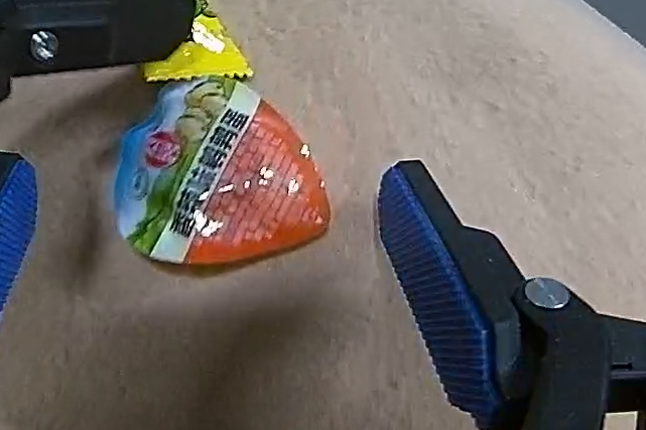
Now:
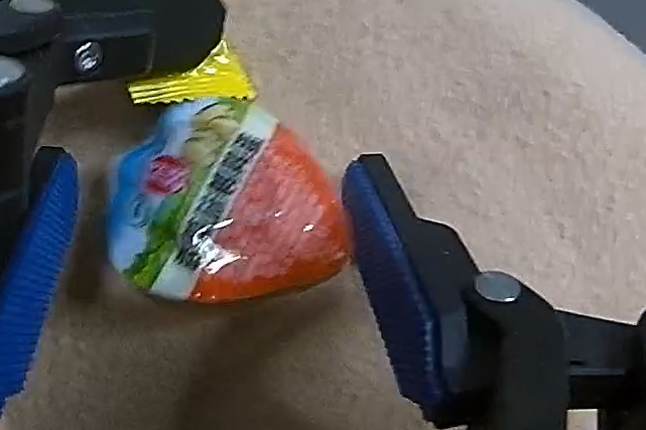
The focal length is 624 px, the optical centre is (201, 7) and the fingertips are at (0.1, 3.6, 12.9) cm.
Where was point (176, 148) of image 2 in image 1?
[170, 124]
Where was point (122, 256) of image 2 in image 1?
[125, 224]
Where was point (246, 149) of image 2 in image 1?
[233, 124]
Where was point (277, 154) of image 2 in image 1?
[261, 127]
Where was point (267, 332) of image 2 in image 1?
[259, 293]
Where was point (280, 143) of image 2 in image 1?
[263, 118]
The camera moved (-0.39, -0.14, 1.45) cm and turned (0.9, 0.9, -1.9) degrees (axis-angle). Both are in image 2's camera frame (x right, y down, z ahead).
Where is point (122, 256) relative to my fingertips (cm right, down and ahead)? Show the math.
In image 1: (125, 224)
Lens distortion: too large to triangulate
Depth by eye ≈ 10.9 cm
Right of the camera ≈ -1.5 cm
Down from the camera ≈ 4.6 cm
Offset = (right, down, depth) − fingertips = (-1.5, 4.6, 10.9) − (0.1, 3.6, 12.9) = (-1.6, 1.0, -2.0) cm
If I closed now, would that point be between the fingertips? yes
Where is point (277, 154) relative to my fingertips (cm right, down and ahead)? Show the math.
In image 1: (261, 127)
Lens distortion: small
With the camera's turn undone = (261, 127) rotated by (-0.9, -0.9, 1.9) degrees = (247, 139)
Parallax in x = 247 − 277 = -30 px
Pixels from centre = 247 − 201 = 46 px
Depth = (focal length × move right − pixels from centre × move ahead) ÷ parallax = (624 × (-0.39) − 46 × 1.45) ÷ (-30) = (-243.36 − 66.7) ÷ (-30) = -310.06 ÷ (-30) = 10.3 cm
Right of the camera = (x − centre x) × depth ÷ focal length = (277 − 201) × 10.3 ÷ 624 = 1.3 cm
Down from the camera = (y − centre y) × depth ÷ focal length = (154 − 7) × 10.3 ÷ 624 = 2.4 cm
Offset = (right, down, depth) − fingertips = (1.3, 2.4, 10.3) − (0.1, 3.6, 12.9) = (1.2, -1.2, -2.6) cm
If I closed now, would that point be between the fingertips? maybe
